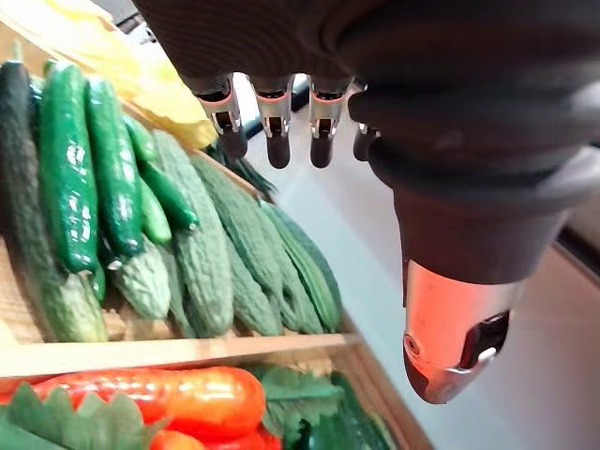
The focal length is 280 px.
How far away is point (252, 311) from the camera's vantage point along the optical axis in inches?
12.07

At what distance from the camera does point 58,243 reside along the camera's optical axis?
175mm

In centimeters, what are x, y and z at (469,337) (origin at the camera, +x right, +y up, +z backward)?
(5.4, -3.4, -9.5)

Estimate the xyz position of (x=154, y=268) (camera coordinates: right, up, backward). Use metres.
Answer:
(-0.118, -0.027, -0.219)

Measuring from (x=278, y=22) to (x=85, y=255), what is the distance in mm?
183

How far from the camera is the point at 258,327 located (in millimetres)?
308

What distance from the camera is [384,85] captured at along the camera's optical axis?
60mm

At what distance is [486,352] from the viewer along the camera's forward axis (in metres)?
0.10

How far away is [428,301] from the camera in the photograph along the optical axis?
93mm

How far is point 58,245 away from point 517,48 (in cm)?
23.0

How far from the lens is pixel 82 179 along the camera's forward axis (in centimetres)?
19.3

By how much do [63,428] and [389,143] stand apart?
0.17 m

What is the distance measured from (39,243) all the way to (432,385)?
9.42 inches

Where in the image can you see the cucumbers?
(67, 178)

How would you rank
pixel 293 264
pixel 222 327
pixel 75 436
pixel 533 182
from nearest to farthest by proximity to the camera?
pixel 533 182, pixel 75 436, pixel 222 327, pixel 293 264

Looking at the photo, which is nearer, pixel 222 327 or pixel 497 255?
pixel 497 255

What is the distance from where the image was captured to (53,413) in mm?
119

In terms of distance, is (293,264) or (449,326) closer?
(449,326)
